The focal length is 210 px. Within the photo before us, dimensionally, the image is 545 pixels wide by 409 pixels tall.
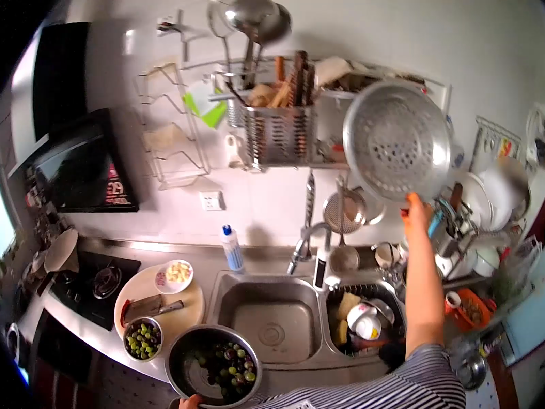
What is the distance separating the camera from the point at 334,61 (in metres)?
0.38

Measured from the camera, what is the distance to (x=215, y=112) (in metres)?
0.59

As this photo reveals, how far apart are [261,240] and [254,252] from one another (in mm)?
74

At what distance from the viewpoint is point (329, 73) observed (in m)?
0.38

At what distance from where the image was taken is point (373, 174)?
424mm

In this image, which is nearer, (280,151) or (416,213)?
(416,213)

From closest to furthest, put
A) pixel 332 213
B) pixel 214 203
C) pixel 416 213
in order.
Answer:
1. pixel 416 213
2. pixel 332 213
3. pixel 214 203

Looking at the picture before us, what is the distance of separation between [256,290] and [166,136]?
700 millimetres

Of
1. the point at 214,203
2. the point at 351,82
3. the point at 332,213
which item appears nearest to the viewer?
the point at 351,82

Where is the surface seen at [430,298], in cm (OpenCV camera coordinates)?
(28.4, 17.1, 27.1)

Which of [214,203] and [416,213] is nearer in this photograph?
[416,213]

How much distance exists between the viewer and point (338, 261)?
631mm

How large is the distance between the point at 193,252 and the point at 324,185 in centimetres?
62.3

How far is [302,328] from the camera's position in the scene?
2.954 ft

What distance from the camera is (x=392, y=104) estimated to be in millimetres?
382

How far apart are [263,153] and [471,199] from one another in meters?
0.80

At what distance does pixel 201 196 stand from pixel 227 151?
208 millimetres

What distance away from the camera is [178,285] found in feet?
2.39

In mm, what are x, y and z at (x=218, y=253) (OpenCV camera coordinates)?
(-232, 205, 852)

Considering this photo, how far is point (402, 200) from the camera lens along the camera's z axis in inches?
16.47

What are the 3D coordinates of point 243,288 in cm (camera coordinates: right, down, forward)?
(-13.0, 35.6, 84.2)

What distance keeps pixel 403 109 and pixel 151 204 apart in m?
0.94
